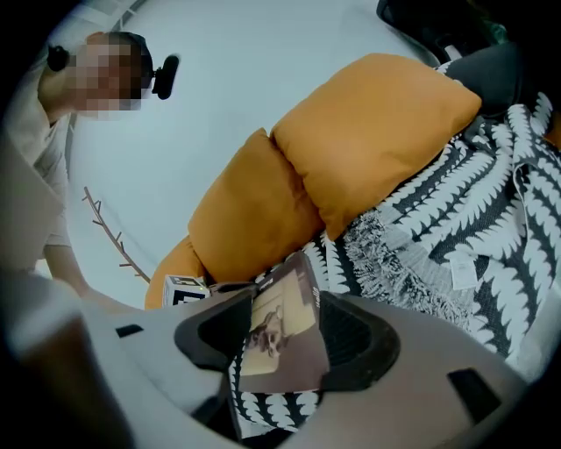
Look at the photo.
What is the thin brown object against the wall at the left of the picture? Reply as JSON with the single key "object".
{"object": "a bare branch or twig"}

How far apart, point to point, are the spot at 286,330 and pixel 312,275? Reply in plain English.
approx 0.096m

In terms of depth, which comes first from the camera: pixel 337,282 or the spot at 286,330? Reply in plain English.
Should be the spot at 286,330.

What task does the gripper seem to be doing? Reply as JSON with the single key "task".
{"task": "picking up or placing a flat brown item with a picture on its front"}

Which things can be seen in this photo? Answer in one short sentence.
There are orange cushions, a black and white patterned fringed blanket, a flat brown item with a picture on it, a small box, a branch, a gripper and a person wearing a cap.

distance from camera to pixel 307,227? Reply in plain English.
It's 0.316m away.

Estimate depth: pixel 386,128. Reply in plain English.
Close to 0.156m.

